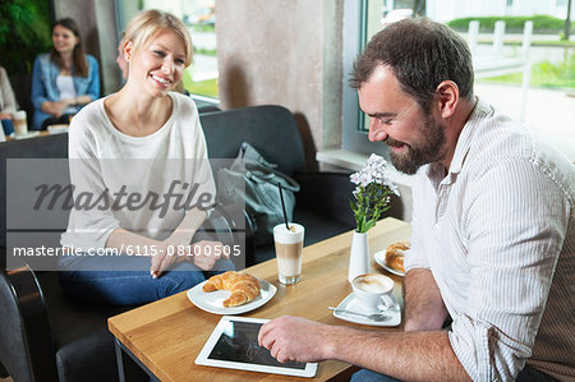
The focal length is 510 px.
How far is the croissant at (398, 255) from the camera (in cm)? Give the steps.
Edge pixels: (398, 242), (398, 272)
Physical span ≈ 8.7 cm
Apparent span = 272 - 242 = 30 px
Distance = focal length × physical span / apparent span = 510 × 8.7 / 30 = 147.9 cm
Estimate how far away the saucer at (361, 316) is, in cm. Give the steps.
Edge pixels: (328, 307), (401, 315)
Physical span ≈ 17.8 cm
Apparent span = √((401 - 328)² + (315 - 307)²) = 73 px
Distance = focal length × physical span / apparent span = 510 × 17.8 / 73 = 124.4 cm
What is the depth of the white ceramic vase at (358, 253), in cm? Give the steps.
Edge pixels: (355, 231), (351, 282)
Physical span ≈ 14.1 cm
Apparent span = √((355 - 351)² + (282 - 231)²) = 51 px
Distance = focal length × physical span / apparent span = 510 × 14.1 / 51 = 141.0 cm
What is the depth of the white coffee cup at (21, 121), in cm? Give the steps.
Edge pixels: (18, 110), (21, 135)
Physical span ≈ 15.3 cm
Apparent span = √((21 - 18)² + (135 - 110)²) = 25 px
Distance = focal length × physical span / apparent span = 510 × 15.3 / 25 = 312.1 cm
